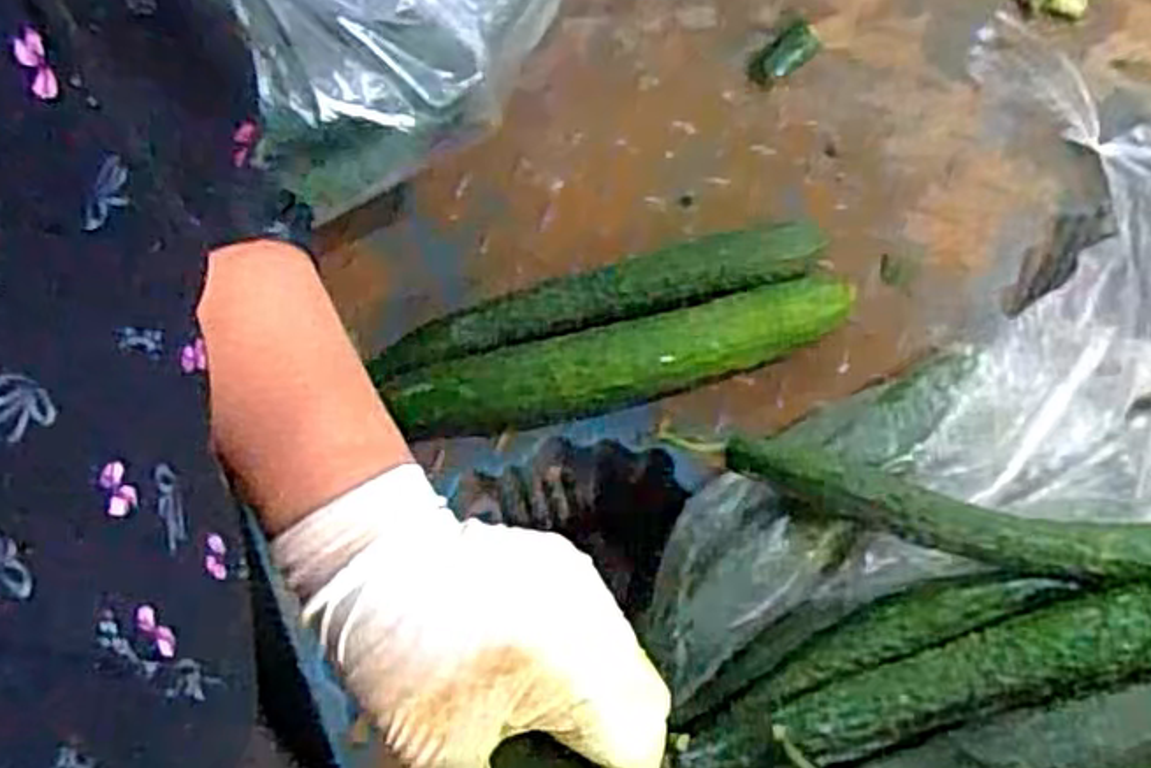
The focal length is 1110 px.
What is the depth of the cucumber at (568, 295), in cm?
68.6
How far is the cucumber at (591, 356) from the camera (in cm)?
66.9
